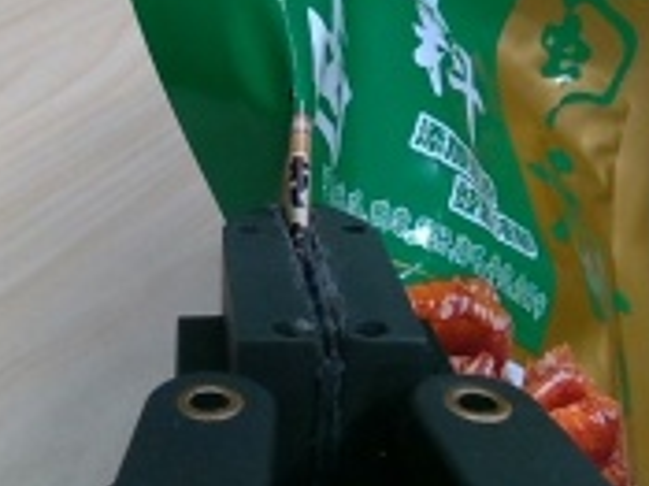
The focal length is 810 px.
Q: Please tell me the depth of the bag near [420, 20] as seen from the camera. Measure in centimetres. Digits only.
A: 15.8
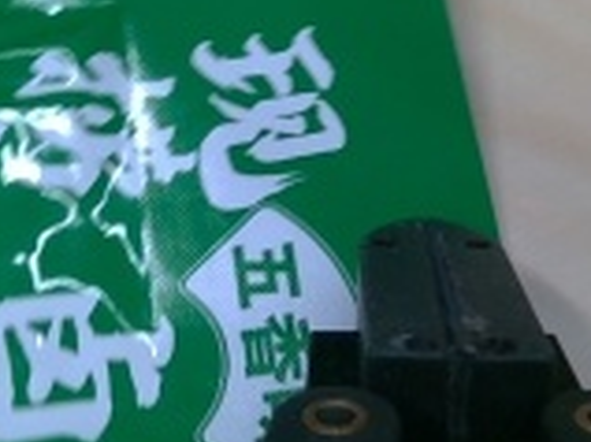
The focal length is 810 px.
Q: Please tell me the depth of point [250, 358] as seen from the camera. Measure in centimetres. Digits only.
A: 11.6
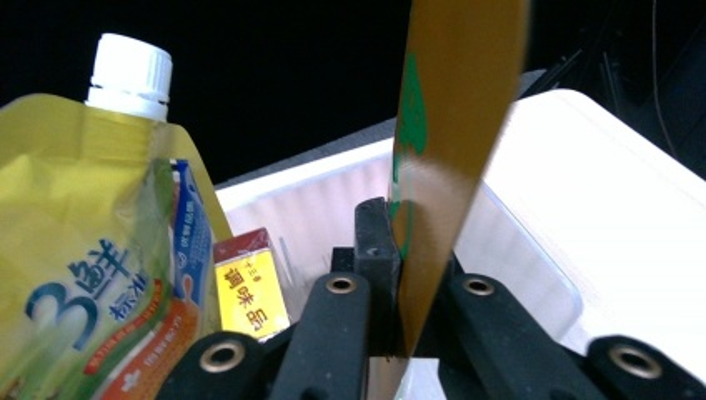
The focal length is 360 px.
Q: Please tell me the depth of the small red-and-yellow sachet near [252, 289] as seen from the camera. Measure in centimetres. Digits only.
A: 13.5
